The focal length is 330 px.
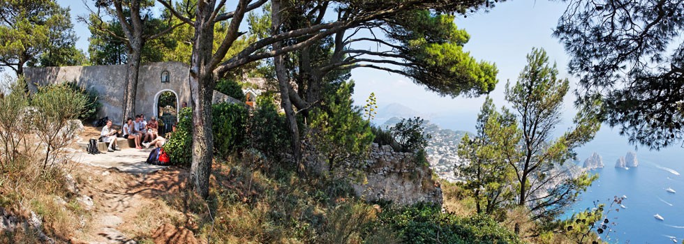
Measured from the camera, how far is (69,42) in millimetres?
19625

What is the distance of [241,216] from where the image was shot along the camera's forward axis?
21.6 feet

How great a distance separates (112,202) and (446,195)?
621 inches

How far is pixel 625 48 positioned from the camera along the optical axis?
19.3ft

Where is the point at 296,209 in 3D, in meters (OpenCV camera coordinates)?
(-1.04, 2.02, 7.67)

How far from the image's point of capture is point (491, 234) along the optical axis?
9398 mm

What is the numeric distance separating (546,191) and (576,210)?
4.35ft

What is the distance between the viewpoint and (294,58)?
15000 mm

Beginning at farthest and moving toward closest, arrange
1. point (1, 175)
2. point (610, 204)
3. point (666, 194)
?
point (666, 194), point (610, 204), point (1, 175)

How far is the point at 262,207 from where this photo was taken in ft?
23.2

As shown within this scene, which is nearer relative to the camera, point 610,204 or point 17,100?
point 17,100

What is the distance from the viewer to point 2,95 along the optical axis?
15.5ft

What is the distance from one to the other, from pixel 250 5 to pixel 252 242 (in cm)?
544

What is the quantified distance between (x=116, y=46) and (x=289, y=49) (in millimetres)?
15628

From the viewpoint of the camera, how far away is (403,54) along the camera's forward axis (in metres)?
12.1

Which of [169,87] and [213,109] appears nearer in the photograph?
[213,109]

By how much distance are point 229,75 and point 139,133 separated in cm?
943

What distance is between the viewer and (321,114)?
10.4m

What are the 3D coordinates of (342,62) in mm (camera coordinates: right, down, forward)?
(13, -2191, 12227)

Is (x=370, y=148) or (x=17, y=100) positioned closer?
(x=17, y=100)

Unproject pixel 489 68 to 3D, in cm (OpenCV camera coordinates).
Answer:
(519, -188, 1170)

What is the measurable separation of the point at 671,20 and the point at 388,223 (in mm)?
6974

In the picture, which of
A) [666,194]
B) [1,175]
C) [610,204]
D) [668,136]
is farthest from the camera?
[666,194]
